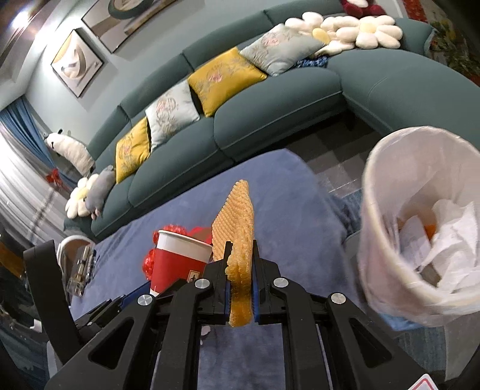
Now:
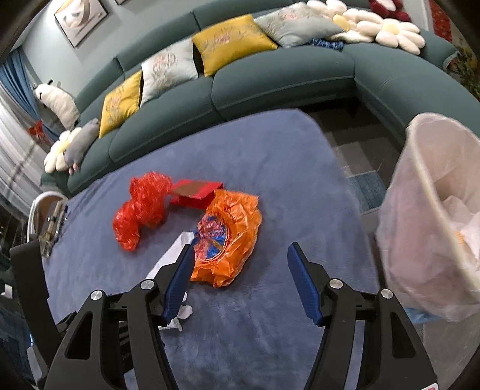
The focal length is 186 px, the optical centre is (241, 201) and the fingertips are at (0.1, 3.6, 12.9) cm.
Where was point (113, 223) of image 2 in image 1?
[143, 267]
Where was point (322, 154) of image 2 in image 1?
[306, 191]
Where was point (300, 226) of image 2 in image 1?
[287, 258]
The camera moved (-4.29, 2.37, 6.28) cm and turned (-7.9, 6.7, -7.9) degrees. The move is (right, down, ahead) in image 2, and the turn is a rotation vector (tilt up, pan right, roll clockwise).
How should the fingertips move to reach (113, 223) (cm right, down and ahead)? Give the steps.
In image 1: (143, 267)
Lens distortion: too large to triangulate
Estimated depth ≈ 27.3 cm
Right of the camera ≈ -22.7 cm
Down from the camera ≈ 3.9 cm
Offset = (right, down, depth) − fingertips = (-22.7, 3.9, 27.3) − (0.1, 3.6, 12.9) = (-22.8, 0.3, 14.4) cm
Between the fingers? no
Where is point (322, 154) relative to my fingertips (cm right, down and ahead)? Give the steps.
In image 1: (306, 191)
Lens distortion: too large to triangulate
Estimated depth ≈ 25.7 cm
Right of the camera ≈ 12.4 cm
Down from the camera ≈ -7.1 cm
Offset = (right, down, depth) − fingertips = (12.4, -7.1, 25.7) − (0.1, 3.6, 12.9) = (12.3, -10.7, 12.8) cm
Between the fingers? no
